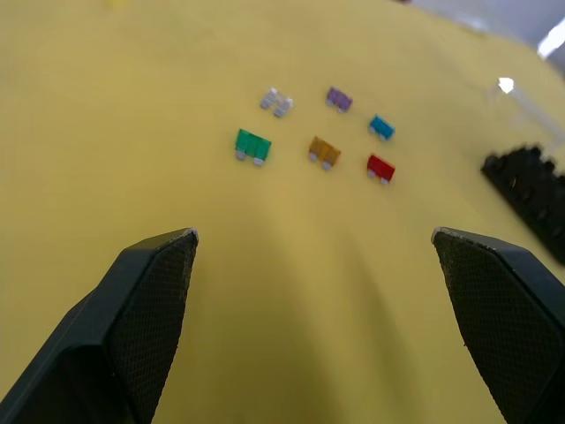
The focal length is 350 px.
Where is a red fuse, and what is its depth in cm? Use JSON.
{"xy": [380, 169], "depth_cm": 21.8}
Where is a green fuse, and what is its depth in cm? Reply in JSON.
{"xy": [252, 147], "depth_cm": 18.5}
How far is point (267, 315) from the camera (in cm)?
13.4
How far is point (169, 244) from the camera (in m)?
0.082
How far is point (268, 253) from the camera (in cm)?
15.4
